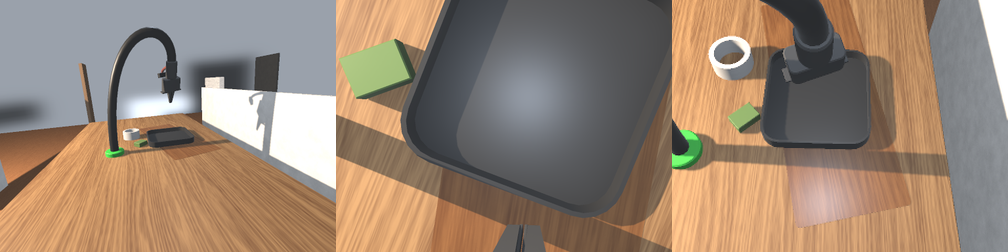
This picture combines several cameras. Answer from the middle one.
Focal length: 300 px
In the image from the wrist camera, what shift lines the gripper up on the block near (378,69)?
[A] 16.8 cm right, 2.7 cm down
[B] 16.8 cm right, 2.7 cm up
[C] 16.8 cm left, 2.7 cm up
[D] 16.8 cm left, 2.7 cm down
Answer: C
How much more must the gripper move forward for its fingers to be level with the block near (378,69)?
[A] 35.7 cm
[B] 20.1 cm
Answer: B
